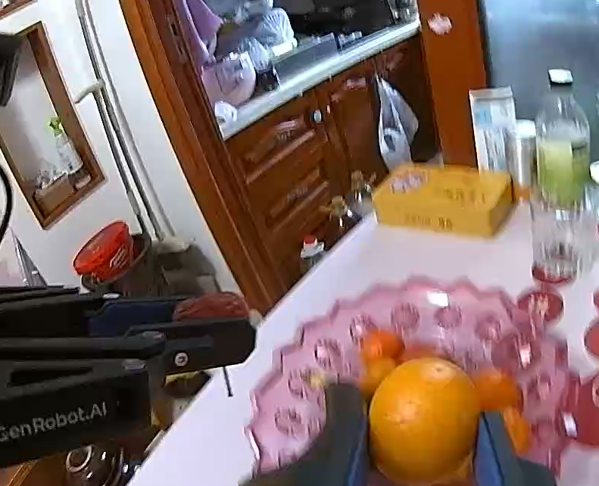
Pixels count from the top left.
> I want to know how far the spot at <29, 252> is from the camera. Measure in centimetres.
Approximately 136.8 cm.
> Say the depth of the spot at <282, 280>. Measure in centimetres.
Roughly 153.8 cm from the viewpoint.
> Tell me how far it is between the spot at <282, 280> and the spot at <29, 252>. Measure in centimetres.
Roughly 88.4 cm.
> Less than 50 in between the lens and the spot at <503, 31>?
yes
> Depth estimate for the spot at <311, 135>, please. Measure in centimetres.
Estimated at 164.0 cm.
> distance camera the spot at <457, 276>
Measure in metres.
Estimated at 0.537 m.
